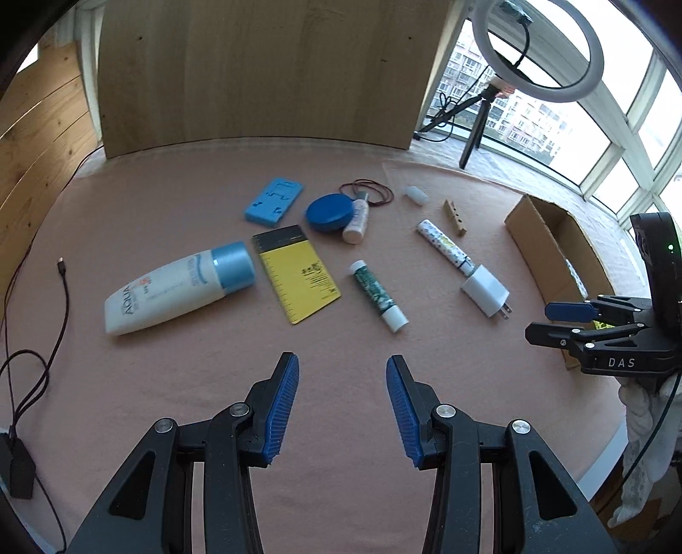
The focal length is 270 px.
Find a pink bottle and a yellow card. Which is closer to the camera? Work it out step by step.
Pink bottle: at (357, 220), depth ~ 24.6 cm
Yellow card: at (301, 277), depth ~ 21.8 cm
Depths: 21.8 < 24.6
Closer: yellow card
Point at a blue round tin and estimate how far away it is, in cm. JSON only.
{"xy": [329, 212], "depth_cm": 24.3}
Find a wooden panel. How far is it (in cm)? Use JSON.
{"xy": [264, 73], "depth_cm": 24.8}
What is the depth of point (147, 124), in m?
0.232
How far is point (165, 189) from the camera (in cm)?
23.2
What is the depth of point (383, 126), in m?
0.355
